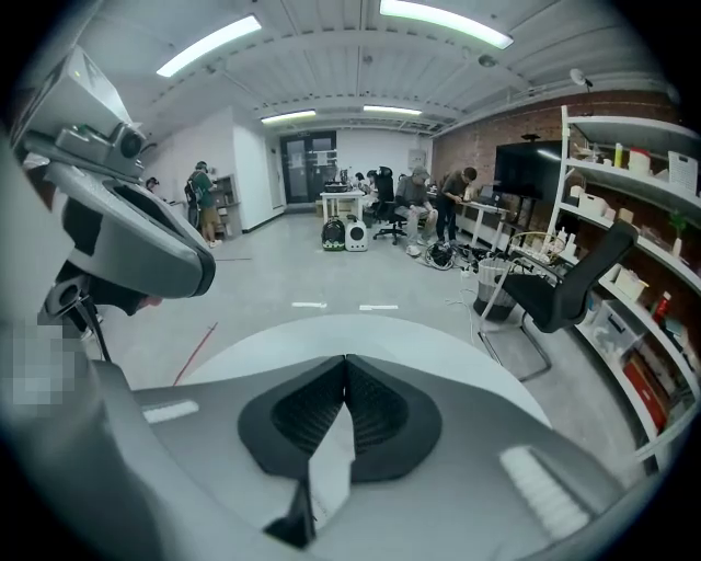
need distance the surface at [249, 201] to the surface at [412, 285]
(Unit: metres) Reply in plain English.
From the surface at [249, 201] to the surface at [412, 285] it is 3.52 m.
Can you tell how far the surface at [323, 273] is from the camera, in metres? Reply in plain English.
From where the picture was taken, the surface at [323, 273] is about 1.67 m away.
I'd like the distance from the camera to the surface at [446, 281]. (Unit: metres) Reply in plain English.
The distance between the lens and the surface at [446, 281] is 1.51 m.
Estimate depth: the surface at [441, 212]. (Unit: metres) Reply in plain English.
From the viewpoint of this photo, the surface at [441, 212] is 2.14 m away.
